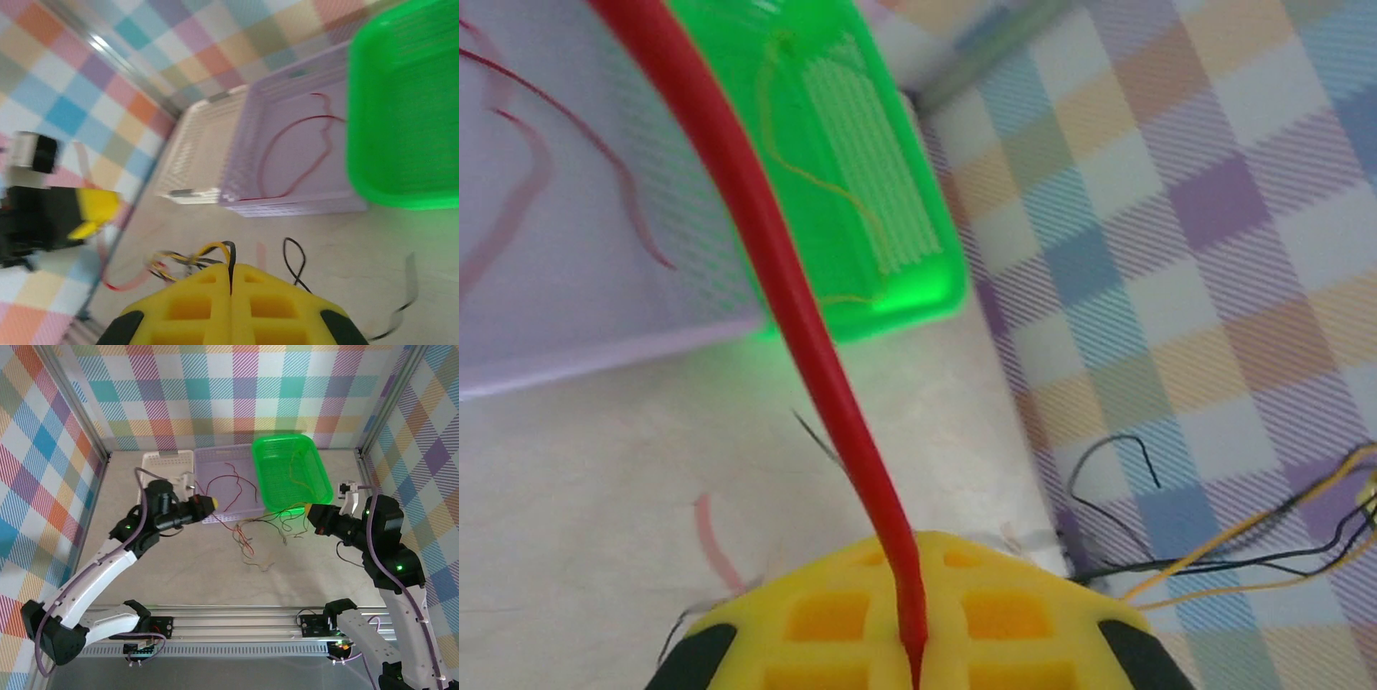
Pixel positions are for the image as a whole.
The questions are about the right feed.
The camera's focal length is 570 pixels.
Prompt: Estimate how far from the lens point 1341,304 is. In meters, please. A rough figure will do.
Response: 0.59 meters

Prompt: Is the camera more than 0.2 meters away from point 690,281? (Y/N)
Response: Y

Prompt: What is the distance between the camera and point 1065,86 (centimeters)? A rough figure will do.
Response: 75 centimeters

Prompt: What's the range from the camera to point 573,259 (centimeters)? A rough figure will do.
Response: 36 centimeters

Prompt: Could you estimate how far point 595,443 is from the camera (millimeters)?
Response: 340 millimeters

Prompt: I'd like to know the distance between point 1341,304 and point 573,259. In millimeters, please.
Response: 712 millimeters

